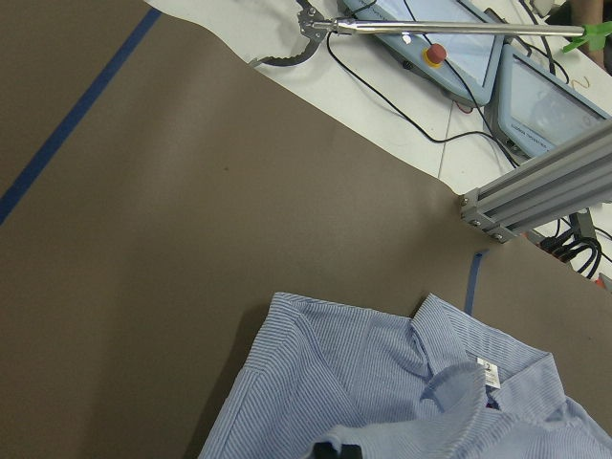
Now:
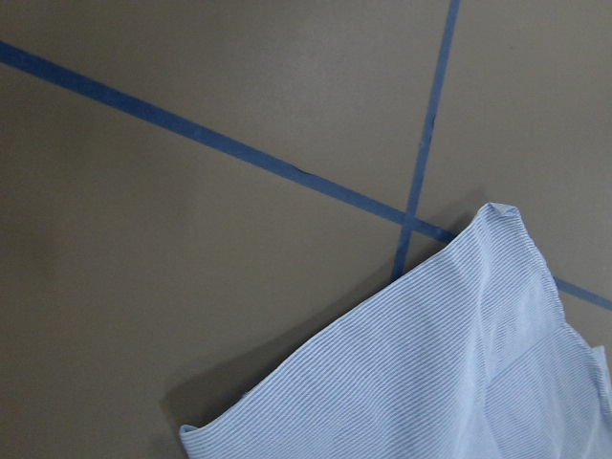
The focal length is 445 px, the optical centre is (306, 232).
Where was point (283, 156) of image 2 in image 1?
out of view
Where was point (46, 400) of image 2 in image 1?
out of view
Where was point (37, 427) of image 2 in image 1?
out of view
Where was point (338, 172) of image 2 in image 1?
out of view
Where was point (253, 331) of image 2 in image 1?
out of view
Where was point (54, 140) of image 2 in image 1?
out of view
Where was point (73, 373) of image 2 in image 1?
out of view
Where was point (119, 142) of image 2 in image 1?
out of view
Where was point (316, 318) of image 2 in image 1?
out of view
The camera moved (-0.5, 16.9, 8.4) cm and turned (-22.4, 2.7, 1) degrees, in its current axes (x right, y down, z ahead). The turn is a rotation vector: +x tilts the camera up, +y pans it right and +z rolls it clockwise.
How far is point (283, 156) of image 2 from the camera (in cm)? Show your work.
Same point in image 1: out of view, so can't triangulate
Estimated depth ≈ 27.6 cm
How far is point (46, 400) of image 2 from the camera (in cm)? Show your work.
Same point in image 1: out of view, so can't triangulate
Estimated depth ≈ 21.7 cm
